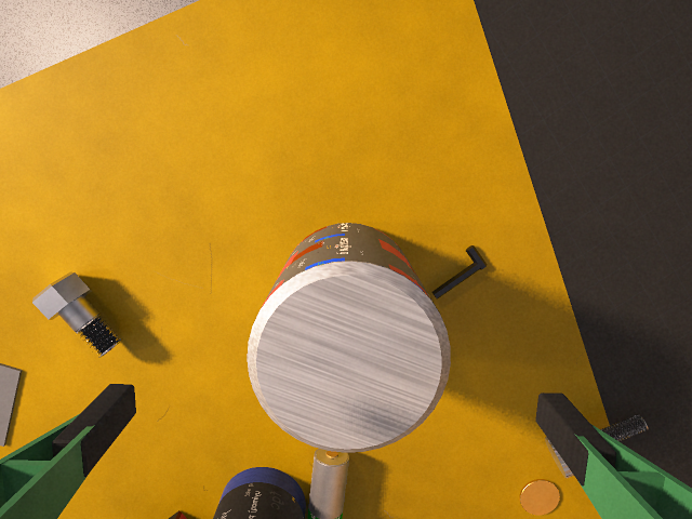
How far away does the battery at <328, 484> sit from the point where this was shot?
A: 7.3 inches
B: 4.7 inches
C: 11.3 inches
C
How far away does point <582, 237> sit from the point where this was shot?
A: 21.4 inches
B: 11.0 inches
B
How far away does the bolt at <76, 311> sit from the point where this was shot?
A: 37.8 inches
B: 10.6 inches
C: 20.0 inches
B
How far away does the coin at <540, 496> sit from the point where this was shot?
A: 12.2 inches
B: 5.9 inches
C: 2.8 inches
A
